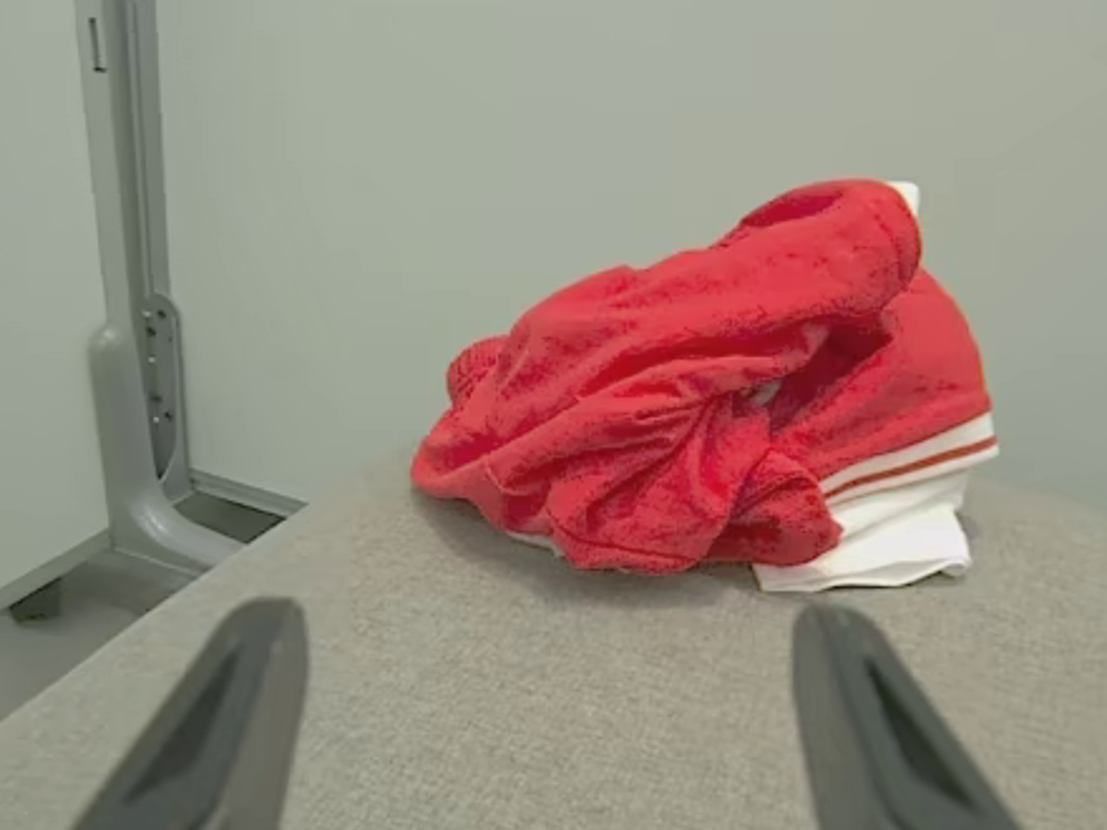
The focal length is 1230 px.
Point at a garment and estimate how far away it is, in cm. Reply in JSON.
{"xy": [740, 381], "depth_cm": 39.1}
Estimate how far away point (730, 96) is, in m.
0.790
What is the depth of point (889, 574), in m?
0.418
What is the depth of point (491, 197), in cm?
89.1
